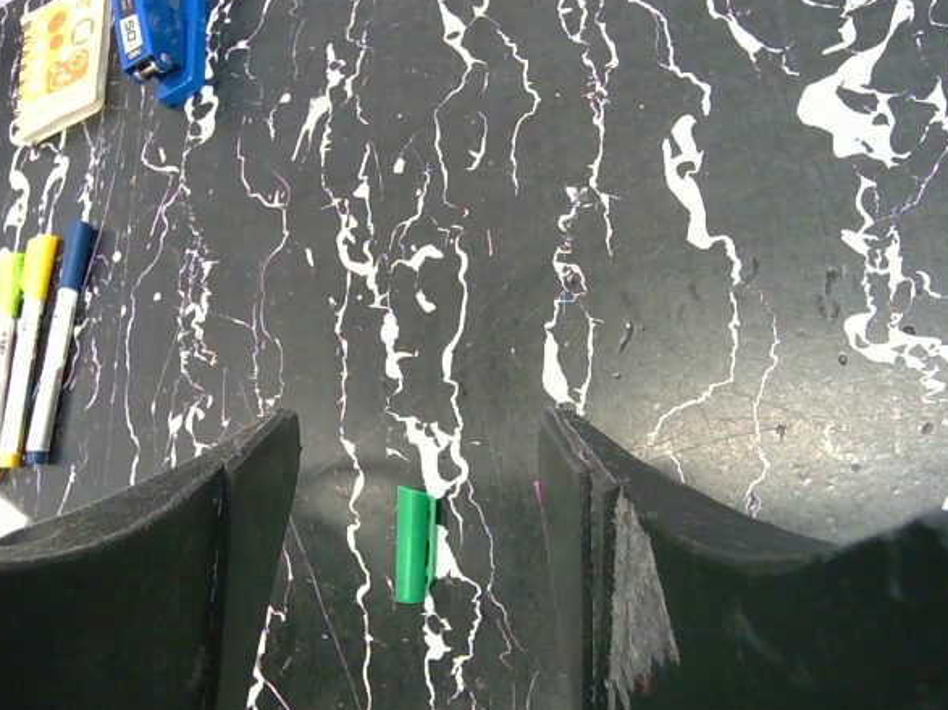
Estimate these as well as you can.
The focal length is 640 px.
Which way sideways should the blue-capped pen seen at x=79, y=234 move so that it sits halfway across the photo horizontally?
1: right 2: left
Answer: 1
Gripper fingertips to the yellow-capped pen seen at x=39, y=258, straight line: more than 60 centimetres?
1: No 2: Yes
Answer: 1
